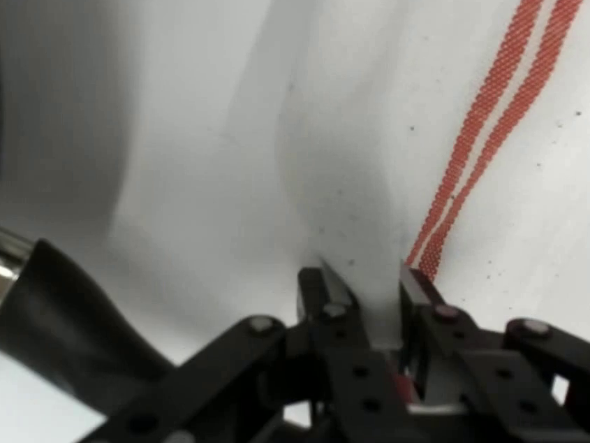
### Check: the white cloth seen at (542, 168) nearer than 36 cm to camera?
Yes

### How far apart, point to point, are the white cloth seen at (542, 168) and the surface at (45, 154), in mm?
It's about 195 mm.

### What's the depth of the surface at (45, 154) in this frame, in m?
It's about 0.19 m away.

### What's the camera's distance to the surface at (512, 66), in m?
0.19 m or so.

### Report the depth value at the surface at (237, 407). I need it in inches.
Looks like 4 in.

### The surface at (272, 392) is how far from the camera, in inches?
Estimated at 5 in.

